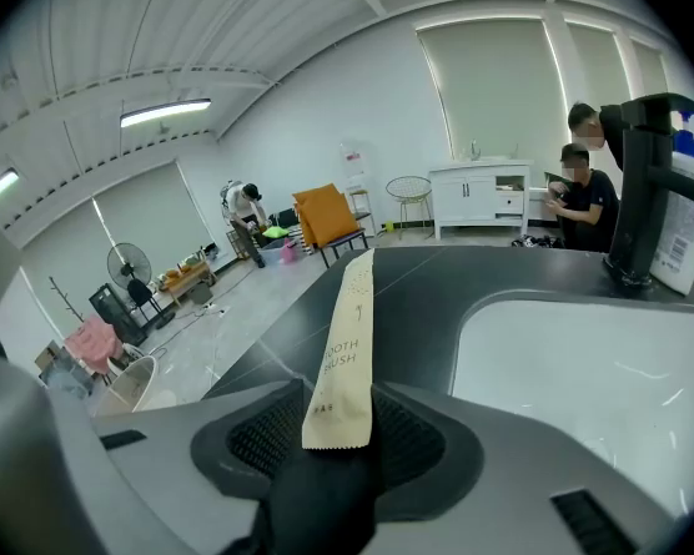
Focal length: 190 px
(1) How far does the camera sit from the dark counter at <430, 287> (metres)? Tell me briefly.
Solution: The distance between the lens and the dark counter at <430, 287> is 0.22 m.
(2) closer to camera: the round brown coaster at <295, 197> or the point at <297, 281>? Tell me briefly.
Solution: This photo doesn't show any round brown coaster.
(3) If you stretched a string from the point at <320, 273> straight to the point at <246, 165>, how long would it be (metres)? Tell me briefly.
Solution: From the point at <320, 273> to the point at <246, 165> it is 3.11 m.
